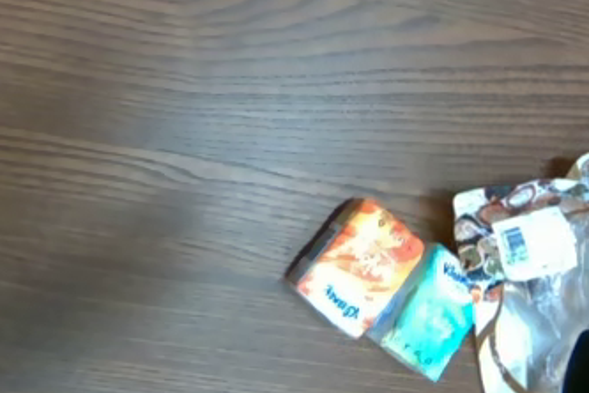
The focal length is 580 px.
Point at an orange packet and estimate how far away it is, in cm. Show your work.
Location: (352, 269)
Edge pixels: (319, 310), (396, 219)
Size in the image = √((396 − 319)² + (310 − 219)²) = 119 px
Physical size ≈ 7.3 cm
Distance = focal length × physical size ÷ size in the image = 580 × 7.3 ÷ 119 = 35.6 cm
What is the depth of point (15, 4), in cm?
35.6
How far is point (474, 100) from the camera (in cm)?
39.7
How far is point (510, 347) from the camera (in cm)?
38.9
